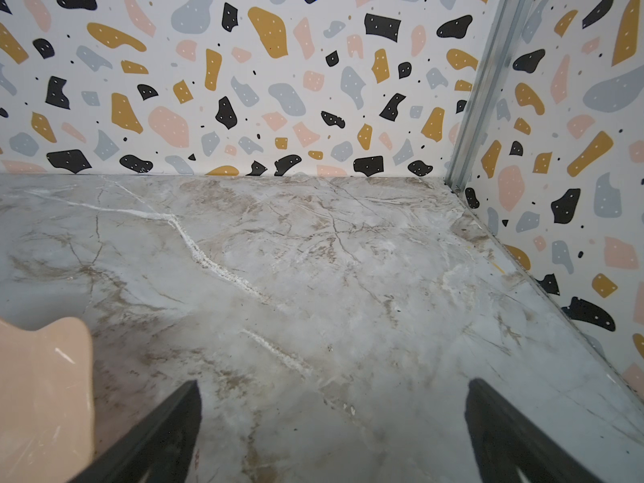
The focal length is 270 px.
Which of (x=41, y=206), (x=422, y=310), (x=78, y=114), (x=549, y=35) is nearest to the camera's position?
(x=422, y=310)

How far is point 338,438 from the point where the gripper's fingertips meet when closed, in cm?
10.5

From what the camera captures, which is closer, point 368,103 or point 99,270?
point 99,270

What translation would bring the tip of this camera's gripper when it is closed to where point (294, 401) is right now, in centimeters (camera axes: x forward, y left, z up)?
(9.6, 2.3, -5.5)

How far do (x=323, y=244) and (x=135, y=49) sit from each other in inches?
14.33

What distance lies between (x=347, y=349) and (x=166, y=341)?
0.474 ft

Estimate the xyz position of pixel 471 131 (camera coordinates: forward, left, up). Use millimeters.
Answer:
(447, -255, 175)

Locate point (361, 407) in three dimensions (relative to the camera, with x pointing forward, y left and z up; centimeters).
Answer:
(18.8, -2.8, -10.8)

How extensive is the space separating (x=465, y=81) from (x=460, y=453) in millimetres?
466

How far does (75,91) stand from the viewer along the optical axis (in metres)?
0.407

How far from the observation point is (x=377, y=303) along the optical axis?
25.7cm

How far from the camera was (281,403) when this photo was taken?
0.624 feet

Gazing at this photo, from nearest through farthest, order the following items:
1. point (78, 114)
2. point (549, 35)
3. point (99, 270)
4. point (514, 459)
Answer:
point (514, 459) < point (99, 270) < point (549, 35) < point (78, 114)

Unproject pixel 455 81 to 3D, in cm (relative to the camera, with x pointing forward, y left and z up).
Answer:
(42.0, -21.4, 24.0)

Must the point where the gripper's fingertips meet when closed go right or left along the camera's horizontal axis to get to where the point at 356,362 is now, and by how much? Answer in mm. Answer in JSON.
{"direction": "right", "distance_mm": 23}

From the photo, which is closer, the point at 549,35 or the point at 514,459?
the point at 514,459

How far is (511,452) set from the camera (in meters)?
0.070

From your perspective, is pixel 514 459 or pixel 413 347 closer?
pixel 514 459

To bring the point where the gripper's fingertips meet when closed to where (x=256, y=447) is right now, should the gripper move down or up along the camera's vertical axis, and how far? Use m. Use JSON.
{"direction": "down", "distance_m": 0.069}

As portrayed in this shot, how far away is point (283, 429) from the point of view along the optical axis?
17.8cm

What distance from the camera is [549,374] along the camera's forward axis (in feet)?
0.678

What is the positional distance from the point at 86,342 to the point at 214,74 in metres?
0.380

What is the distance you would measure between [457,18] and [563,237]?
317 millimetres

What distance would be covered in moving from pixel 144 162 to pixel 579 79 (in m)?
0.616

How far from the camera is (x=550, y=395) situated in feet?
0.637

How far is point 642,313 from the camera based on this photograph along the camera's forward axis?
9.28 inches

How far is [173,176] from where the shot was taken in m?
0.434
